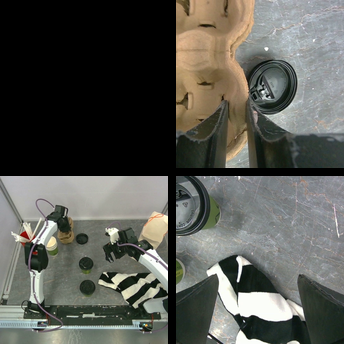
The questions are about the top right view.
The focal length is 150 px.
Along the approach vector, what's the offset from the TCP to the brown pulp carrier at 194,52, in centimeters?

Approx. 3.0 centimeters.

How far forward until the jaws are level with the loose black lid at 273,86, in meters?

Approx. 0.083 meters.

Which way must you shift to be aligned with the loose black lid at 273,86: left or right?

Right.

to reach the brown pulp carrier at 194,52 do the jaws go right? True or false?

False.

